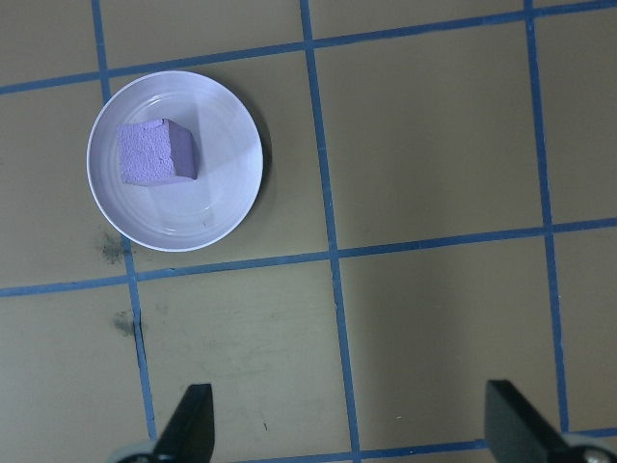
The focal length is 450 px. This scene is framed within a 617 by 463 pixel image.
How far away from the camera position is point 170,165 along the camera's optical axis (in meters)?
0.450

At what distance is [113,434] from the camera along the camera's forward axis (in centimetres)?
53.9

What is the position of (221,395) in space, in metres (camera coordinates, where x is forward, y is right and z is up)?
(0.529, -0.110, -0.198)

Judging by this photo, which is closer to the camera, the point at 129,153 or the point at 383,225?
the point at 129,153

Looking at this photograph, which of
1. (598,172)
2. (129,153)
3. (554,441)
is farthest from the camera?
(598,172)

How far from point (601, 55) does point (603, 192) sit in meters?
0.150

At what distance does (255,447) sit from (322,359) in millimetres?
134

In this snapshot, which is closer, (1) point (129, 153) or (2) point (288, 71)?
(1) point (129, 153)

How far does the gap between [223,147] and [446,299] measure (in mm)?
308

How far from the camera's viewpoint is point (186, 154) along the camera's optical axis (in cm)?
48.6

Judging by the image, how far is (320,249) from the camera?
1.685ft

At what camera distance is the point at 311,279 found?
0.516 metres

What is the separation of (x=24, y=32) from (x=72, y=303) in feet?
1.068

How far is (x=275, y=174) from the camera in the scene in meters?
0.512

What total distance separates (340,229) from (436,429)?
10.12 inches

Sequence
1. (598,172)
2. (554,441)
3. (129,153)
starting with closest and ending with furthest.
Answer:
(554,441), (129,153), (598,172)

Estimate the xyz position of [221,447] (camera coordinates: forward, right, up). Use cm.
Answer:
(53.2, -11.1, -26.1)

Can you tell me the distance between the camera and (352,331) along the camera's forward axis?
51.6cm

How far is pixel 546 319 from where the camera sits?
501mm

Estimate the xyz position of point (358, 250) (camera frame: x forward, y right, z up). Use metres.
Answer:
(0.511, 0.051, -0.025)

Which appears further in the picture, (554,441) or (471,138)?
(471,138)

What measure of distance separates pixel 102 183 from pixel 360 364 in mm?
360

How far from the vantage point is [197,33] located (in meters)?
0.509
